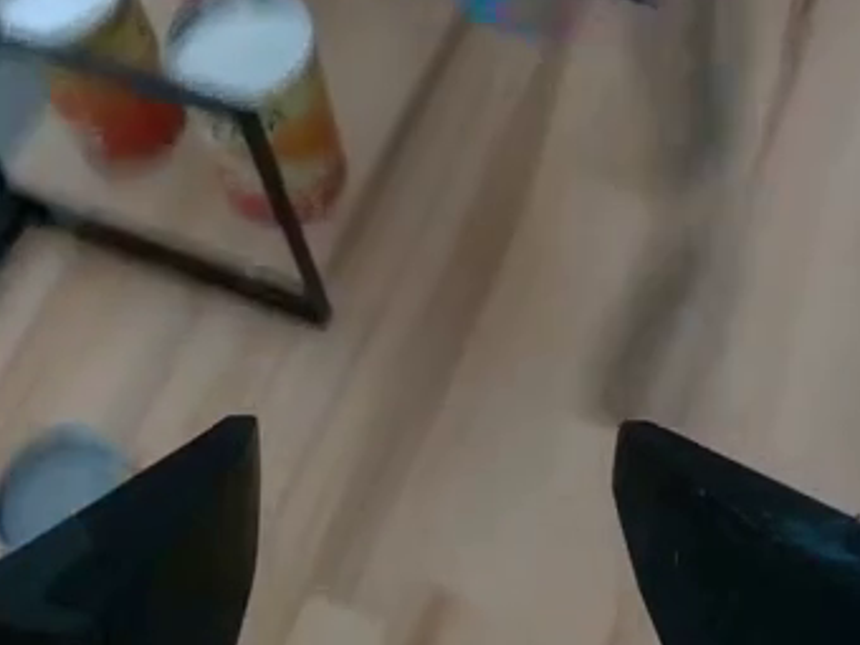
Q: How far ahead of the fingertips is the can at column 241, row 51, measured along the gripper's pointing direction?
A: 272 mm
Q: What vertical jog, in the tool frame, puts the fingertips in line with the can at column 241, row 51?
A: 45 mm up
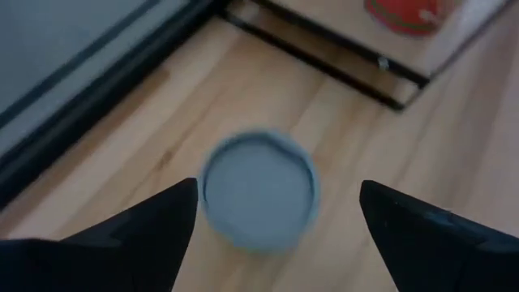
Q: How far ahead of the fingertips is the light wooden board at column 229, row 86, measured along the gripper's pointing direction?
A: 138 mm
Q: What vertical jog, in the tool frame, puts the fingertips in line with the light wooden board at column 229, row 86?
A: 28 mm up
